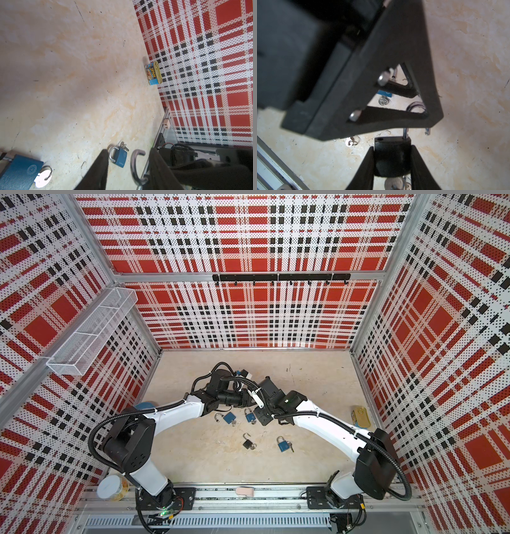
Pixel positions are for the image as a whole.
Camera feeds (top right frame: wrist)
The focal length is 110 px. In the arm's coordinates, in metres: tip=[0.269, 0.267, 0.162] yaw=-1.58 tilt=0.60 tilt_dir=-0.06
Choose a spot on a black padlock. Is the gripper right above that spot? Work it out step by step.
Black padlock: at (391, 158)
Spot straight below the gripper: (389, 153)
Error right in the picture ≈ 0.002 m
Error up in the picture ≈ 0.001 m
Picture right, in the arm's axes = (cos(yaw), sin(yaw)) = (cos(-1.58), sin(-1.58)) = (-0.009, -1.000)
Picture up, in the arm's axes = (-sin(yaw), cos(yaw)) = (1.000, -0.009)
Move = error right × picture right + error up × picture up = 0.002 × (-0.009, -1.000) + 0.001 × (1.000, -0.009) = (0.001, -0.002) m
Target = tip + move = (0.269, 0.267) + (0.001, -0.002) = (0.270, 0.265) m
Length of the move = √(0.001² + (-0.002)²) = 0.002 m
Lined up (within 0.02 m)? 0.002 < 0.02, so yes
